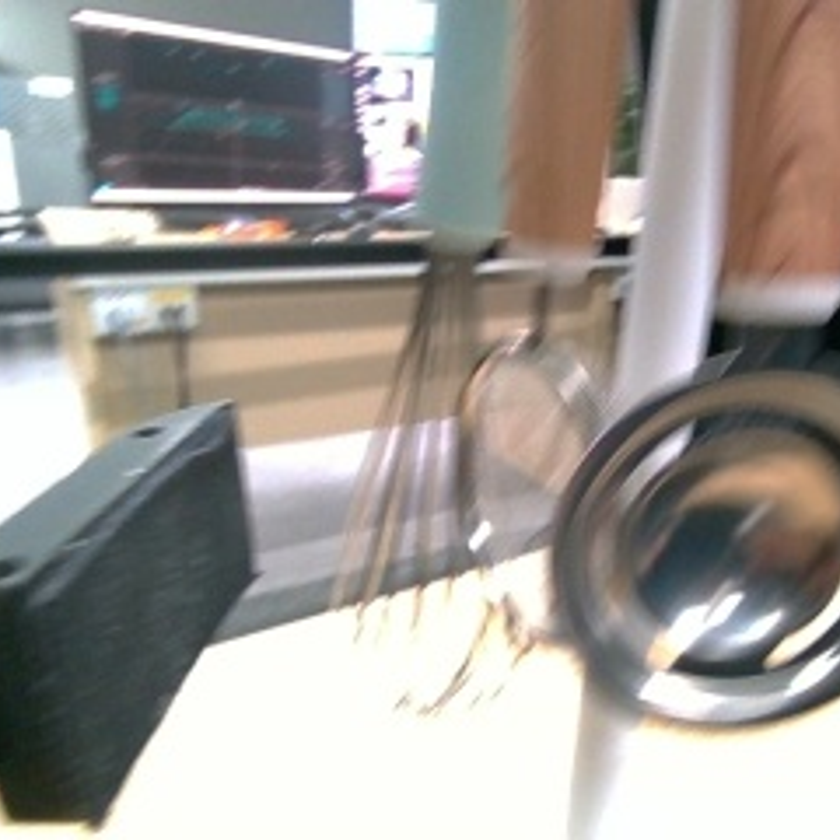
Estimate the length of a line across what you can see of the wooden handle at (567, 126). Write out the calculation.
True size ≈ 2.2 cm
Edge pixels: (513, 124), (611, 129)
Apparent size = √((611 - 513)² + (129 - 124)²) = 98 px
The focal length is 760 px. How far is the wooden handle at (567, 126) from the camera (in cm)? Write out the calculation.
Depth = focal length × true size / apparent size = 760 × 2.2 / 98 = 17.1 cm
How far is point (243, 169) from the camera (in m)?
1.72
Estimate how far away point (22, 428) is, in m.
2.38
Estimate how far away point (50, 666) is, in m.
0.06
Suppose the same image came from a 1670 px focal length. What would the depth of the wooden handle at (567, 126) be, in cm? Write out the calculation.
Depth = focal length × true size / apparent size = 1670 × 2.2 / 98 = 37.5 cm
